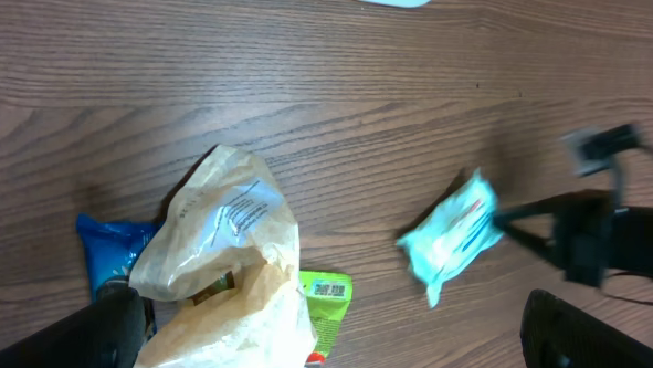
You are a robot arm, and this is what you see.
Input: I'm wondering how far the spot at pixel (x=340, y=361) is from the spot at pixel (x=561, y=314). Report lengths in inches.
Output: Just about 12.6 in.
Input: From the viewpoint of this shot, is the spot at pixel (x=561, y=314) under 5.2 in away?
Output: Yes.
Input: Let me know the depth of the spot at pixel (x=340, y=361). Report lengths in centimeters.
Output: I'd estimate 35.9 cm.
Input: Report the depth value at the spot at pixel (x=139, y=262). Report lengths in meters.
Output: Looks like 0.259 m.
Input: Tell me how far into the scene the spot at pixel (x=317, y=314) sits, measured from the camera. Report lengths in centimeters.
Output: I'd say 32.6 cm.
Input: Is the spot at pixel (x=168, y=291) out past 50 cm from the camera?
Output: No.
